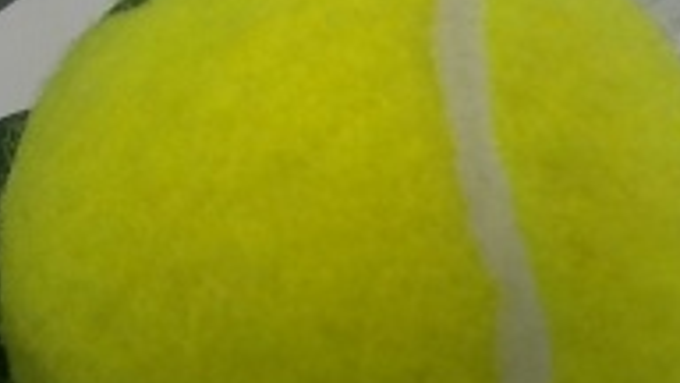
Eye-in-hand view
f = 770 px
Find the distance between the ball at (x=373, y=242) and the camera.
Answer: Estimated at 5.4 cm.
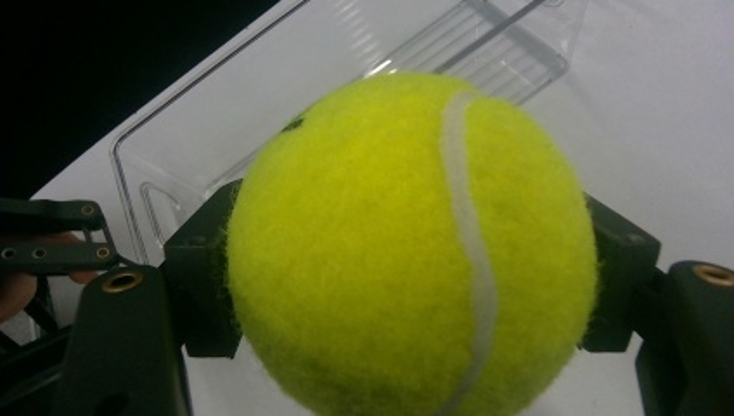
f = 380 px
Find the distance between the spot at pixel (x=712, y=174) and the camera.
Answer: Estimated at 18.6 cm.
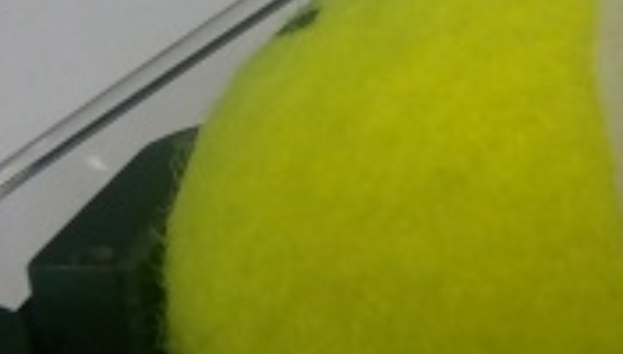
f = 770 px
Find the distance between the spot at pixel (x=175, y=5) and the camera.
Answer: Estimated at 21.6 cm.
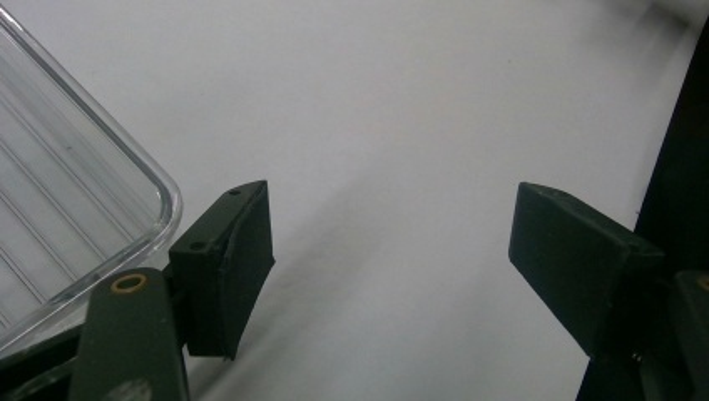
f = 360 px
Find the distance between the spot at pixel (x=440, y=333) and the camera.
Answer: Estimated at 15.2 cm.
